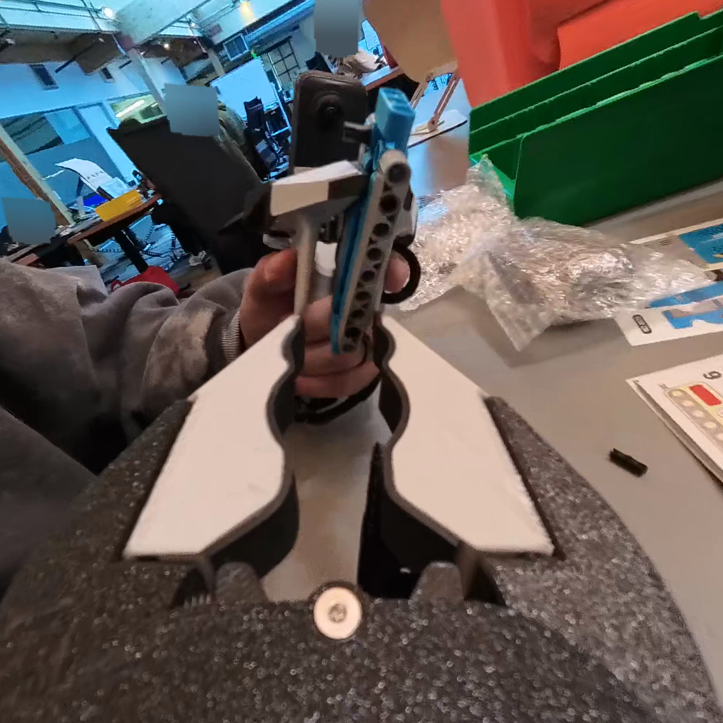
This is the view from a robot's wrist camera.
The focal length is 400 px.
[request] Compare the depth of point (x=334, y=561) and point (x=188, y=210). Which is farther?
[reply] point (x=188, y=210)
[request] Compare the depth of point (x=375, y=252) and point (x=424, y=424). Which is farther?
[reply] point (x=375, y=252)
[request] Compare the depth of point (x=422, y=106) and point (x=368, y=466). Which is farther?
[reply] point (x=422, y=106)
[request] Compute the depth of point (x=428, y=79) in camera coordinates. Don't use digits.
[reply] one hundred three centimetres
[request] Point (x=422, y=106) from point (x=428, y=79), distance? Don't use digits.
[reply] eighteen centimetres
